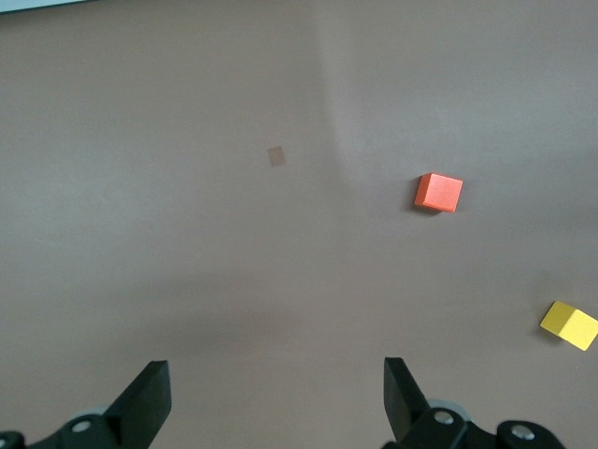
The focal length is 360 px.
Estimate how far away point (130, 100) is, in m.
0.58
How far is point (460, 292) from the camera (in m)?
0.59
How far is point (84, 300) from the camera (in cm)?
60.5
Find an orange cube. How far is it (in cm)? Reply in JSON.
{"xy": [439, 191], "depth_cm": 54.1}
